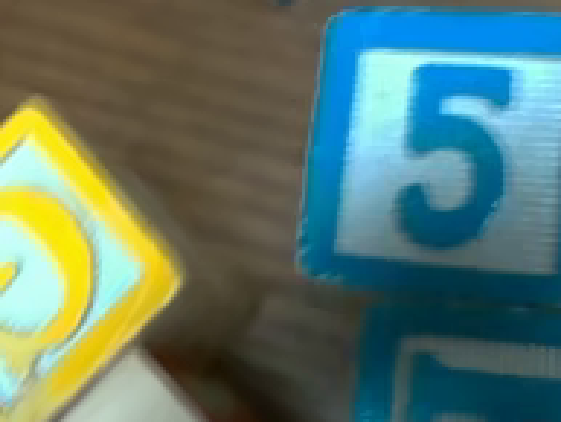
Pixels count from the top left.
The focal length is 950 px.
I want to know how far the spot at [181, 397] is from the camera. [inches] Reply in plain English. The spot at [181, 397] lies at roughly 4.0 in from the camera.
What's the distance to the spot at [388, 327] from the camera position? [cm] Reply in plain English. The spot at [388, 327] has a depth from the camera of 9.1 cm.
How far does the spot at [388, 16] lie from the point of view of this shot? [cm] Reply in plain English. Looking through the camera, the spot at [388, 16] is about 9.8 cm away.
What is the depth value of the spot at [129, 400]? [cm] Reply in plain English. The distance from the camera to the spot at [129, 400] is 10.3 cm.
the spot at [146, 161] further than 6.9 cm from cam yep
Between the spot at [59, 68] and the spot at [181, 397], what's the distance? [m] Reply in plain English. The vector from the spot at [59, 68] to the spot at [181, 397] has a length of 0.066 m.
